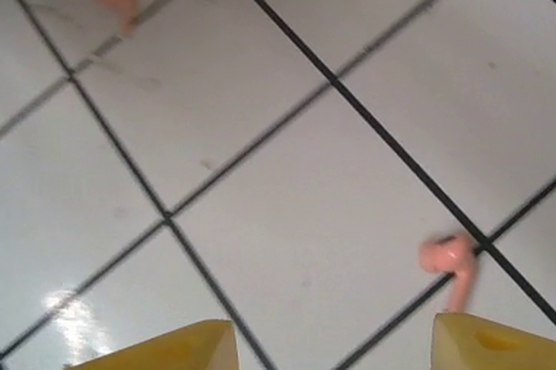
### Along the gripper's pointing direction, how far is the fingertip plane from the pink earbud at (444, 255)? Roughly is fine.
Approximately 0.11 metres.

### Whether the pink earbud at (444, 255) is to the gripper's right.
yes

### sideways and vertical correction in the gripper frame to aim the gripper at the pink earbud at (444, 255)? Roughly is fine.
Right 0.05 metres; down 0.07 metres.

